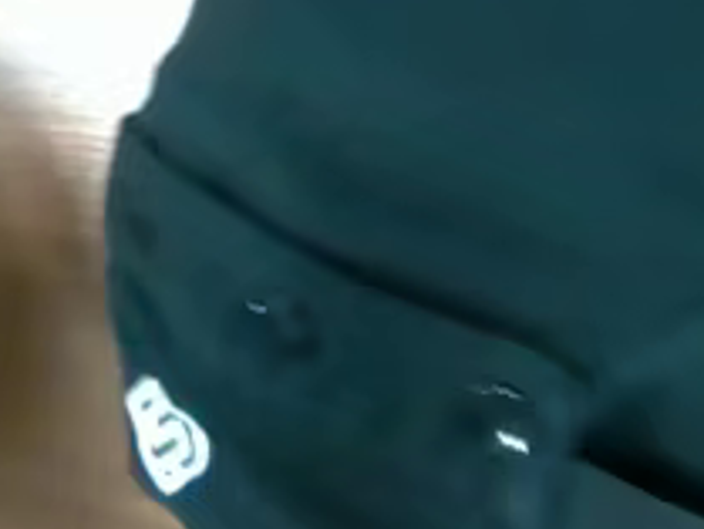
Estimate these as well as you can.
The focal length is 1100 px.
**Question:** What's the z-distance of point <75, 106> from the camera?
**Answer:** Maybe 11.0 in.

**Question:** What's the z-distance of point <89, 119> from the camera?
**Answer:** Maybe 11.0 in.

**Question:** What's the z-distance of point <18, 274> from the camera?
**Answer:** Maybe 11.8 in.

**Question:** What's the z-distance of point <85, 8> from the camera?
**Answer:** Maybe 10.8 in.

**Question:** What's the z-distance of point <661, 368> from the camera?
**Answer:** Maybe 7.8 in.

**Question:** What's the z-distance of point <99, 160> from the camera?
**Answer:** Maybe 11.0 in.

